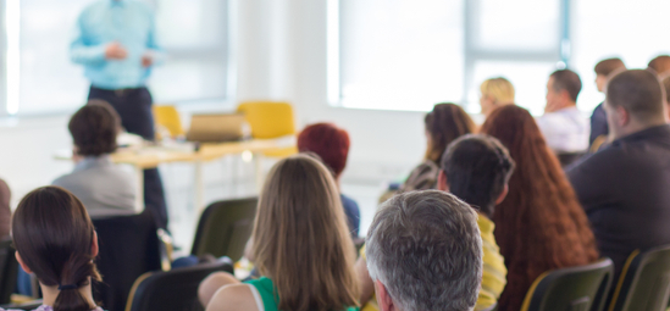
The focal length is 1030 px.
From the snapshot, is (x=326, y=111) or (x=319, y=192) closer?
(x=319, y=192)

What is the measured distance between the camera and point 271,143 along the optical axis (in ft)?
22.0

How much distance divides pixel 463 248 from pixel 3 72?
22.3 feet

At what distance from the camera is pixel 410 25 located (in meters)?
9.57

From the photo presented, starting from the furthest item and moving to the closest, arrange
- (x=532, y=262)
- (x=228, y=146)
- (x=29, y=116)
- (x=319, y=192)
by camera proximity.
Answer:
(x=29, y=116), (x=228, y=146), (x=532, y=262), (x=319, y=192)

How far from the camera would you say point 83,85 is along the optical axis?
328 inches

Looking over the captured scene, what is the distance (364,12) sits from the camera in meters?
9.77

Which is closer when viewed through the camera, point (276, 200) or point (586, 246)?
point (276, 200)

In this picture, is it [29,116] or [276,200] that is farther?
[29,116]

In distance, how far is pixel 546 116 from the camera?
5929 mm

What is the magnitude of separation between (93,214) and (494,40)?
5.95 m

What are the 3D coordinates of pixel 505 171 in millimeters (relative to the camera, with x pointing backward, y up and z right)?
(-3010, -45, 484)

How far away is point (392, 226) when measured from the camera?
169 cm

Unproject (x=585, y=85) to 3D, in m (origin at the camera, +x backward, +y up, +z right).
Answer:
(-8.83, 0.58, 2.07)

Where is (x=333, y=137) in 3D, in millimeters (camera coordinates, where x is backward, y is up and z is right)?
(-3795, 67, -6)

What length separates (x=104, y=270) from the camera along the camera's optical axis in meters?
3.39

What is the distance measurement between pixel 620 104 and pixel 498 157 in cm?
122

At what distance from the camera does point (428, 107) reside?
31.1 ft

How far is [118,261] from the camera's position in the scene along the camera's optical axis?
3.41 m

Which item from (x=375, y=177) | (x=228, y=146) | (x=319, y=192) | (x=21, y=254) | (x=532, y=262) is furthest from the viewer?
(x=375, y=177)

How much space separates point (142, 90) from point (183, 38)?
270 centimetres

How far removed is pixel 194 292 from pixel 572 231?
124 centimetres

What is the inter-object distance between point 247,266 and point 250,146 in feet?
8.90
